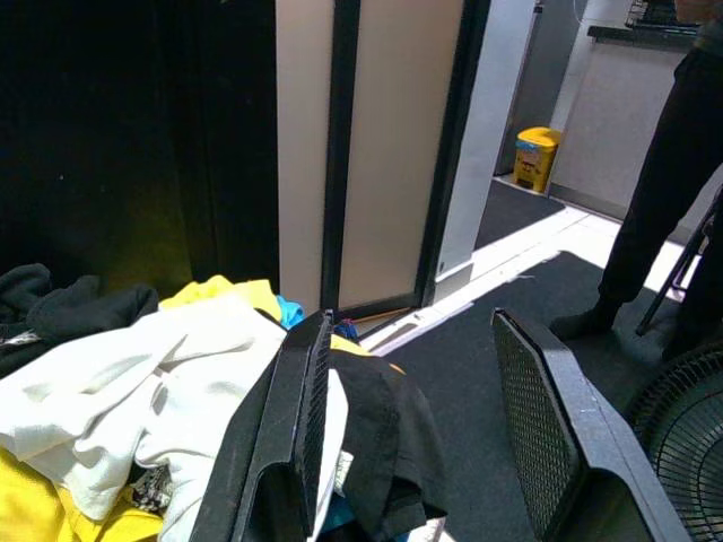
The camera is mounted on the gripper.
Operator: What distance separates the black garment @ (379, 436) from the camera in centimetres?
Robot: About 29 cm
Operator: depth check: the spot at pixel (79, 154) vs the spot at pixel (420, 212), which is farther
Robot: The spot at pixel (420, 212)
Operator: The spot at pixel (234, 234) and the spot at pixel (328, 28): which one is nearer to the camera?
Robot: The spot at pixel (234, 234)
Operator: Which is further into the scene, the spot at pixel (339, 221) or the spot at pixel (207, 263)?
Robot: The spot at pixel (339, 221)
Operator: How far is the spot at pixel (322, 27) from me, looking through this camera in centimetres?
Robot: About 86 cm
Operator: How far off is the spot at pixel (207, 263) from the spot at pixel (322, 27) in centimetres?
Robot: About 56 cm
